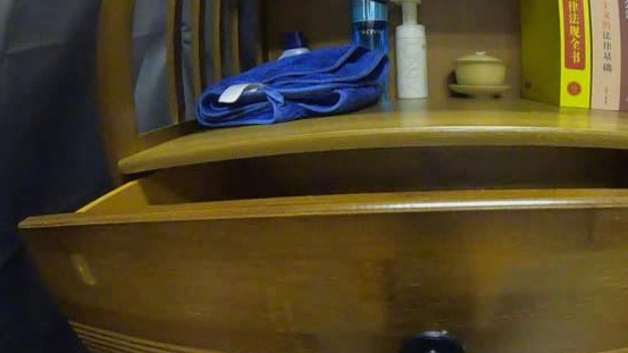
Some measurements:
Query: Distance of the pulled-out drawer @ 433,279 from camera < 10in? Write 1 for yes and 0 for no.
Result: 1
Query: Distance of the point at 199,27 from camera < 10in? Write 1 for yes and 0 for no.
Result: 0
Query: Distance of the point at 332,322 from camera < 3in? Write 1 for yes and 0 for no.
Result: 0
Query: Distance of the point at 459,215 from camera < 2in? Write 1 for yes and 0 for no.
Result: 0
